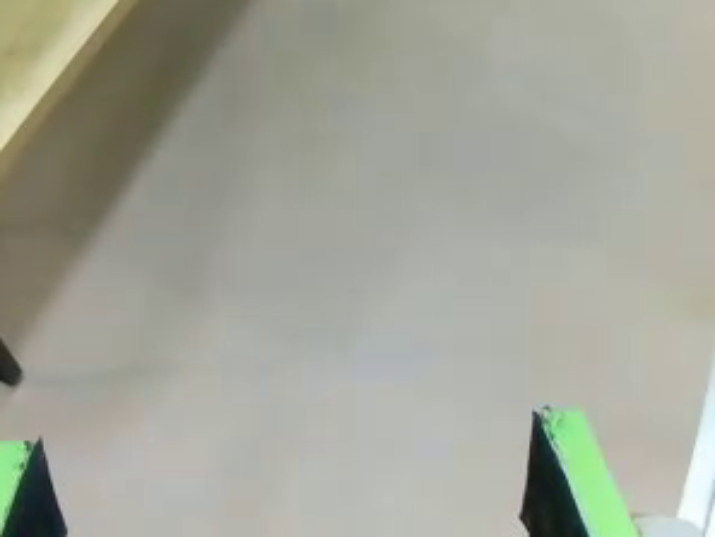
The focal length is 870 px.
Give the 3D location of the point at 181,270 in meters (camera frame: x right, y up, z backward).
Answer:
(-0.109, -0.002, -0.540)

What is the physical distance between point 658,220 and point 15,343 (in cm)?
43.3

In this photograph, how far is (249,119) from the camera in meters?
0.600

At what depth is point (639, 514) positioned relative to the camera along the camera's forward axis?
0.490 metres

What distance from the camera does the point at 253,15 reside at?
2.122 ft

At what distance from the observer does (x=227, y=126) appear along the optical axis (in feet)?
1.954

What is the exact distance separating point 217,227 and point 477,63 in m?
0.236

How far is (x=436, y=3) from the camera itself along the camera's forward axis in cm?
66.7

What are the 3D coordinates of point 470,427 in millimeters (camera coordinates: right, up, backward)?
(68, -93, -509)

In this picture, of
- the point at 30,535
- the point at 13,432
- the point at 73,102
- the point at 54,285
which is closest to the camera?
the point at 30,535

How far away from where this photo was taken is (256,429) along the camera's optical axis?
0.497 m

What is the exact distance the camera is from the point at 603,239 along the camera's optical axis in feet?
1.887

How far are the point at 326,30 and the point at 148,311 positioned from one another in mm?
261

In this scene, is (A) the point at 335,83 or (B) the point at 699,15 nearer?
(A) the point at 335,83

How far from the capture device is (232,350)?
518 mm

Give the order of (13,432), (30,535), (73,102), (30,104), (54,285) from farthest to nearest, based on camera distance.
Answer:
(73,102) → (54,285) → (13,432) → (30,104) → (30,535)

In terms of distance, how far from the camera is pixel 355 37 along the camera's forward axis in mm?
643

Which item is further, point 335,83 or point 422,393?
point 335,83

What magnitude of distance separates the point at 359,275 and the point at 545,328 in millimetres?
121

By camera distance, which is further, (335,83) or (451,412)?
(335,83)

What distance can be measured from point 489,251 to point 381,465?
0.159 metres

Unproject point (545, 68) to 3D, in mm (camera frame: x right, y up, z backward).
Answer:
(145, 148, -644)

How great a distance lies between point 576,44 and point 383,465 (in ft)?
1.197
